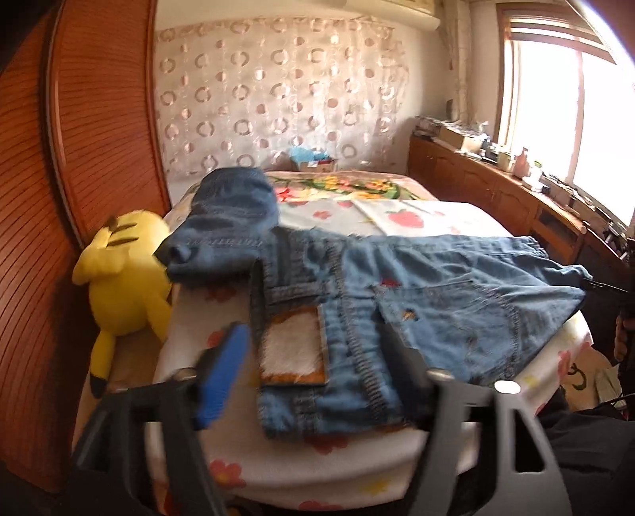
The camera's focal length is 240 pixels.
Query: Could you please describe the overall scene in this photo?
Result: This is a bedroom with a bed, denim clothing laid out on it, and a yellow plush toy on the left beside a curved wooden panel. A patterned curtain hangs at the back, and a wooden cabinet with various items on top stands below a bright window on the right. Dark gripper parts, one with a blue piece, are visible in the foreground.
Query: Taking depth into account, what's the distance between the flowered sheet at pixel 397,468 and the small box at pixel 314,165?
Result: 200.5 cm
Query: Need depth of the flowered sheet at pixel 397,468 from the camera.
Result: 13.9 cm
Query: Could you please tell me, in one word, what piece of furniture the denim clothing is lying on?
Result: Bed
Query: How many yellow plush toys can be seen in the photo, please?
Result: There is one yellow plush toy.
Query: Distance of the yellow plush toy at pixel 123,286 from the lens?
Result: 38.7 cm
